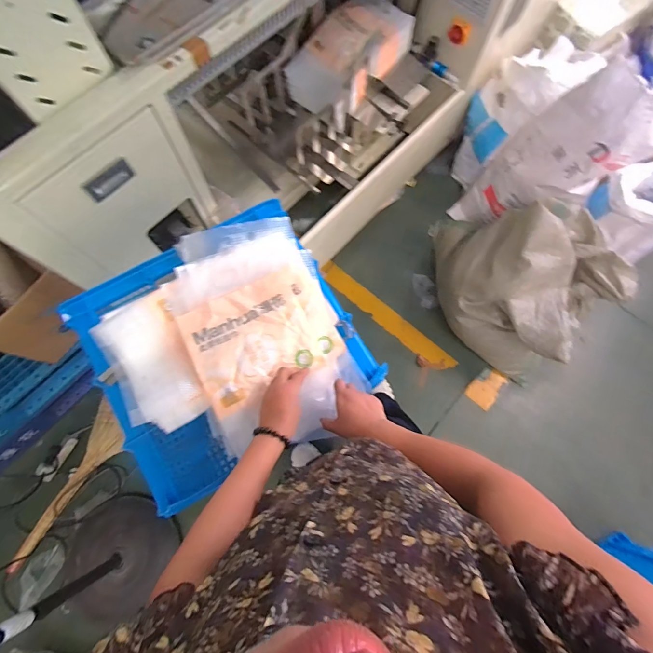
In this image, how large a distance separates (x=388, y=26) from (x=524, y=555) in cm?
147.0

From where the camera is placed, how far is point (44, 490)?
4.275ft

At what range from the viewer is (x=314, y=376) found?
70.5cm

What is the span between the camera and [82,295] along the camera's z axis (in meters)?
0.760

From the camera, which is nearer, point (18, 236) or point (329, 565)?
point (329, 565)

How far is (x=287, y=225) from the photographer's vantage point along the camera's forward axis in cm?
77.7

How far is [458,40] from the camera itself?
1.260 meters

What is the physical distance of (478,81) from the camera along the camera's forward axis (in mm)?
1409

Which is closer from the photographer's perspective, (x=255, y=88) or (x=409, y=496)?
(x=409, y=496)

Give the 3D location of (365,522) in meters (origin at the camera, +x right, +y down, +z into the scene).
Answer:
(0.033, 0.165, 0.301)

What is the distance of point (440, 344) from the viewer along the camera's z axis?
1543mm

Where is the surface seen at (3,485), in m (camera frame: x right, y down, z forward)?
(-1.163, 0.573, 1.283)

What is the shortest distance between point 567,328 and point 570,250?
0.871 feet

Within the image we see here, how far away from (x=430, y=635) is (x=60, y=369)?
1468 mm

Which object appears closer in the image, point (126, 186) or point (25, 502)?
point (126, 186)

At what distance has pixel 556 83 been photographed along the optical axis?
1217 mm

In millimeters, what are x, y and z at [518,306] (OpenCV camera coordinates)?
(660, -70, 1226)

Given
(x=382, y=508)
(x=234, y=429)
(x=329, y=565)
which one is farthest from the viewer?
(x=234, y=429)

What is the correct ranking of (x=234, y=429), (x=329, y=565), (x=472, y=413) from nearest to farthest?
(x=329, y=565) < (x=234, y=429) < (x=472, y=413)

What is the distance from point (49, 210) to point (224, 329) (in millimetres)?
511

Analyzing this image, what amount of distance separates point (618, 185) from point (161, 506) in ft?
5.649

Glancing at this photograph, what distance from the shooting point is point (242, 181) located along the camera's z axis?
152.4cm

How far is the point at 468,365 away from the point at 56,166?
1.462m
